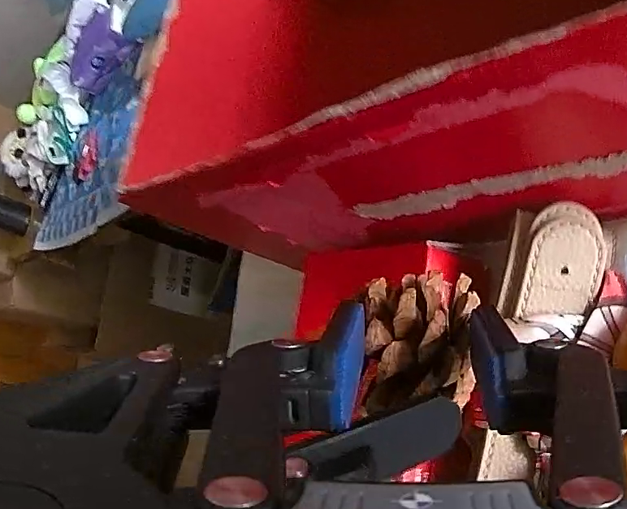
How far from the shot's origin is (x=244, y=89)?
1.034 ft

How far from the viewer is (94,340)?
1.262 metres

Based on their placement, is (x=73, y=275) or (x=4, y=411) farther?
(x=73, y=275)

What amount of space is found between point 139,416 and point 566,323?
0.162 m

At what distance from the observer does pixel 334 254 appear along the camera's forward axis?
0.294 metres

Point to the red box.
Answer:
(498, 129)

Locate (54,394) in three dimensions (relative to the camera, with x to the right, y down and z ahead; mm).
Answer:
(-37, 21, 79)

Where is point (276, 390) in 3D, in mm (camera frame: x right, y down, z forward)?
(-6, 19, 84)

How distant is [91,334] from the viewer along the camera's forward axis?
1.241 meters

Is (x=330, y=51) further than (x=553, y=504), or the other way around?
(x=330, y=51)

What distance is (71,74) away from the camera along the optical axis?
0.777 metres

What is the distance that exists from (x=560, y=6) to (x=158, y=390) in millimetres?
261

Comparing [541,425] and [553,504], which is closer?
[553,504]

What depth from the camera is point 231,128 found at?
308 mm

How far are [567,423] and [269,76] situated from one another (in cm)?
29.1

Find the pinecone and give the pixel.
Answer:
(417,332)

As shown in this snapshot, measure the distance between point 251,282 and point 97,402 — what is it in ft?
1.040

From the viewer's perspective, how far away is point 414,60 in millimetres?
320

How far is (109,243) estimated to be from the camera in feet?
3.878
